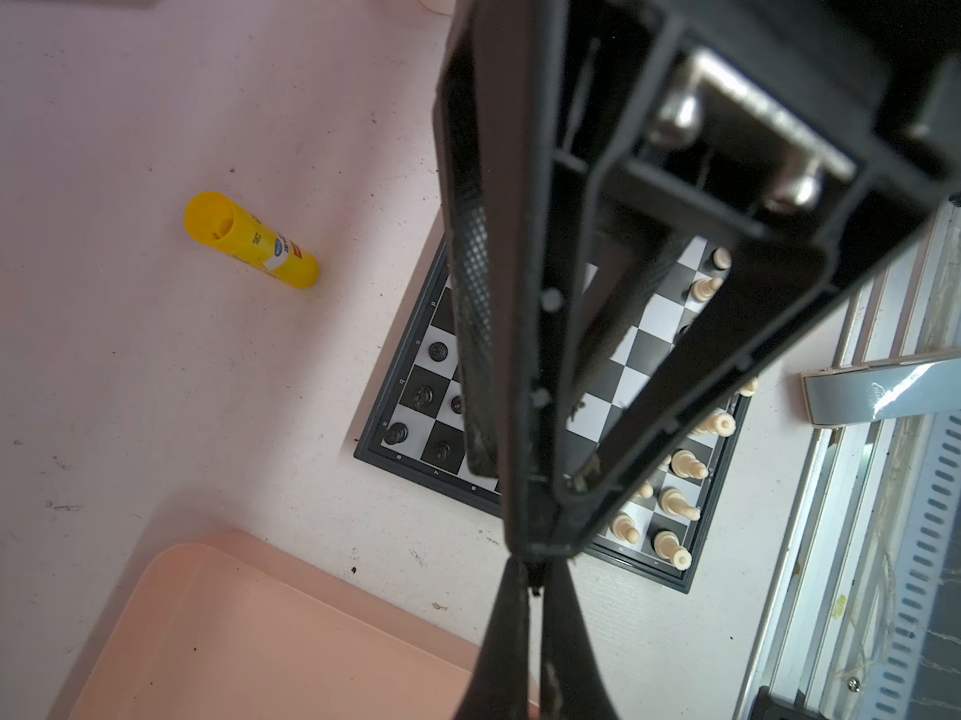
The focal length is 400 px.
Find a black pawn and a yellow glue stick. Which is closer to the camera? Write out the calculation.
Black pawn: at (397, 431), depth ~ 27.0 cm
Yellow glue stick: at (221, 226), depth ~ 20.1 cm
Depths: 20.1 < 27.0
Closer: yellow glue stick
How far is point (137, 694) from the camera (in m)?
0.267
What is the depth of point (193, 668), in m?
0.271
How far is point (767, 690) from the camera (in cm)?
30.7
